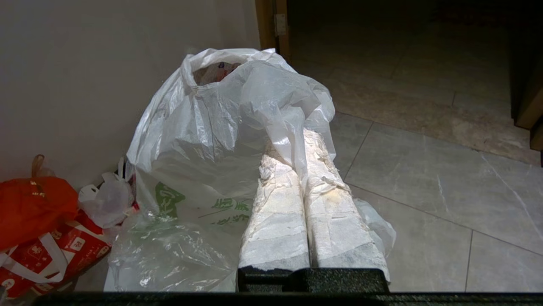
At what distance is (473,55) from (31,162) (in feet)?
6.770

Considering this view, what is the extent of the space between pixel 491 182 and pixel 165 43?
4.250ft

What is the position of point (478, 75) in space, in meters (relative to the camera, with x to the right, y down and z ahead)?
(1.049, -0.398, 1.378)

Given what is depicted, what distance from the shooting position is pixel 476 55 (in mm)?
1514

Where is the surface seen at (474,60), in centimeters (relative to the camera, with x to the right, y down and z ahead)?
(110.2, -51.1, 148.0)

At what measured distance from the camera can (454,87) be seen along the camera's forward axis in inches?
52.18

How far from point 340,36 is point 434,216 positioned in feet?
4.529

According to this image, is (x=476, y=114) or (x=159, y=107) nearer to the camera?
(x=159, y=107)

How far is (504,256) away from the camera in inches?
29.86

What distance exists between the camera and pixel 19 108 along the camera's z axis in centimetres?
75.0

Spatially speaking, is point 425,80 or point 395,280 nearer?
point 395,280

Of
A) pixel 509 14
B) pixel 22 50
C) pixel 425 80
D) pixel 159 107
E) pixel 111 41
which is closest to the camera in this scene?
pixel 159 107

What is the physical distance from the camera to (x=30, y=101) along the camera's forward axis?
767 mm

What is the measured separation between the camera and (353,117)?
1.231 m

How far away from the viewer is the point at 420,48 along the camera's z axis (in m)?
1.633

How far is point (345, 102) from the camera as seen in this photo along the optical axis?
131.3cm

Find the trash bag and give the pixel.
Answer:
[203, 140]

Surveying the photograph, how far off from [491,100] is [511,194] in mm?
547
